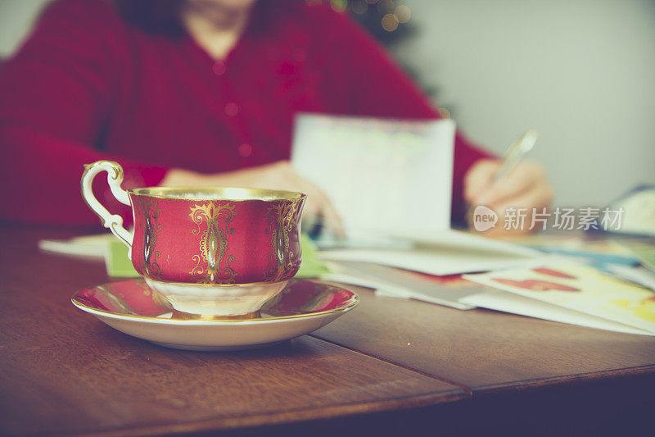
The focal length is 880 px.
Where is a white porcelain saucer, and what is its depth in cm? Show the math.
Location: (215, 331)
Opposite edges: (78, 307), (358, 302)
Size in pixels = sqrt((358 - 78)**2 + (307 - 302)**2) = 280 px
Real size ~ 14.2 cm
Depth = focal length * real size / size in pixels = 880 * 14.2 / 280 = 44.6 cm
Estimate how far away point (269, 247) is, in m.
0.463
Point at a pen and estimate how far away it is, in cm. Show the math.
Location: (512, 158)
Opposite edges: (466, 217), (535, 129)
Size in pixels = sqrt((535 - 466)**2 + (217 - 129)**2) = 112 px
Real size ~ 10.4 cm
Depth = focal length * real size / size in pixels = 880 * 10.4 / 112 = 81.7 cm
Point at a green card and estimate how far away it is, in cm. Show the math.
Location: (128, 270)
Opposite edges: (105, 261), (326, 267)
Size in pixels = sqrt((326 - 105)**2 + (267 - 261)**2) = 221 px
Real size ~ 15.1 cm
Depth = focal length * real size / size in pixels = 880 * 15.1 / 221 = 60.1 cm
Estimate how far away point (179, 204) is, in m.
0.455
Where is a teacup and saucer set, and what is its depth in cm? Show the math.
Location: (209, 266)
Opposite edges: (83, 198), (356, 301)
Size in pixels = sqrt((356 - 83)**2 + (301 - 198)**2) = 292 px
Real size ~ 15.3 cm
Depth = focal length * real size / size in pixels = 880 * 15.3 / 292 = 46.1 cm
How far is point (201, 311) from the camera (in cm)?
46.6
